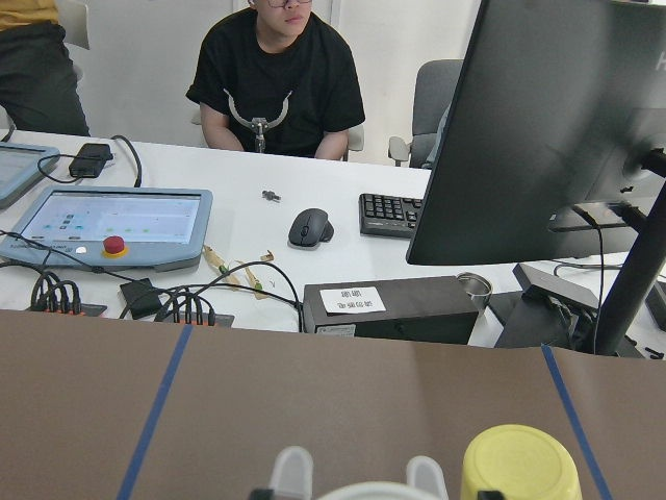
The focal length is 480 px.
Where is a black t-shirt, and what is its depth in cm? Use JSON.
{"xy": [315, 70], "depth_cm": 141.9}
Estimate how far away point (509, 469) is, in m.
0.246
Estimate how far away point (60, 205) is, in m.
0.826
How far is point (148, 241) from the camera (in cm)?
76.8
